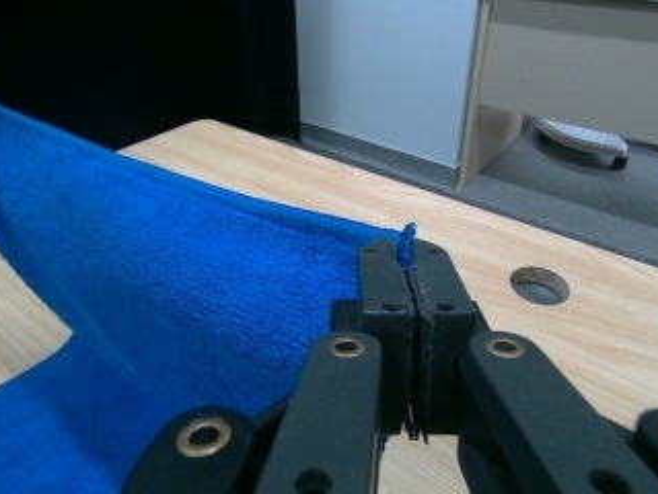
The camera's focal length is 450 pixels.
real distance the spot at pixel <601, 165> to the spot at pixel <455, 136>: 66 cm
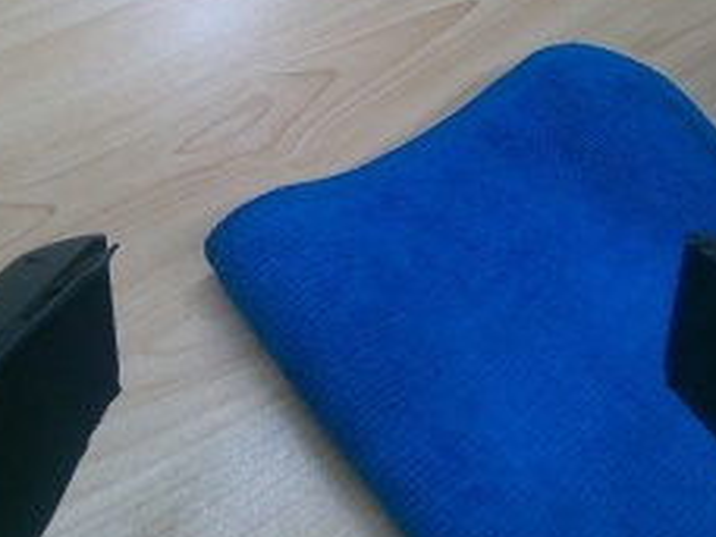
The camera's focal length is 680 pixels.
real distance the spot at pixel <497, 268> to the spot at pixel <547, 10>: 13 cm
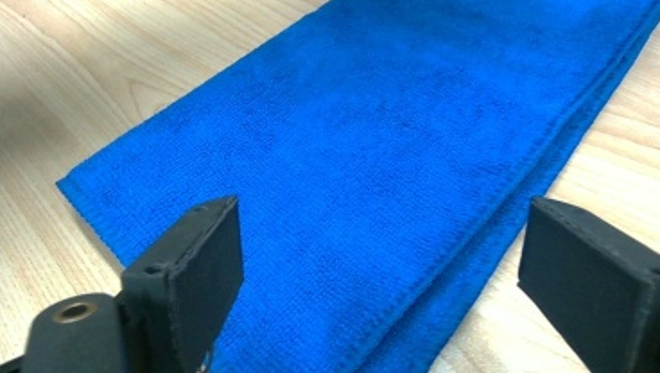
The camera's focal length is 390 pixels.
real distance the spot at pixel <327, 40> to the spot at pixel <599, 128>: 14 cm
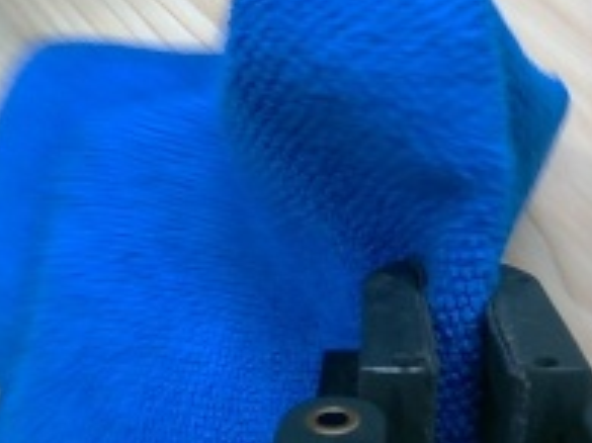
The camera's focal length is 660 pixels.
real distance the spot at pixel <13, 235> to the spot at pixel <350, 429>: 14 cm
